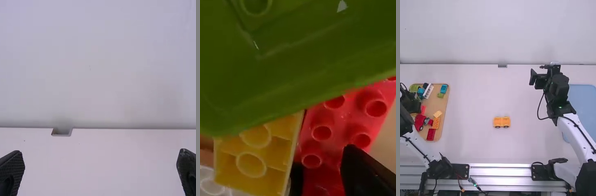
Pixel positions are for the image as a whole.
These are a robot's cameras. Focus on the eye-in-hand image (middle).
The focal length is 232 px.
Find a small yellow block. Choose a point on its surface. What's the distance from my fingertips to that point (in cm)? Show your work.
Where the fingertips would meet: at (266, 159), depth ≈ 9.5 cm
Small yellow block: at (251, 161), depth ≈ 9.1 cm
Forward = object depth − fingertip depth = 9.1 − 9.5 = -0.4 cm
Right of the fingertips ≈ -0.6 cm
Down from the fingertips ≈ 0.0 cm
Straight-line distance = √(forward² + right² + down²) = √((-0.4)² + (-0.6)² + 0.0²) = 0.7 cm
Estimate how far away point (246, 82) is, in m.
0.070
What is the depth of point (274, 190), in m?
0.091
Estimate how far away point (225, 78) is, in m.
0.068
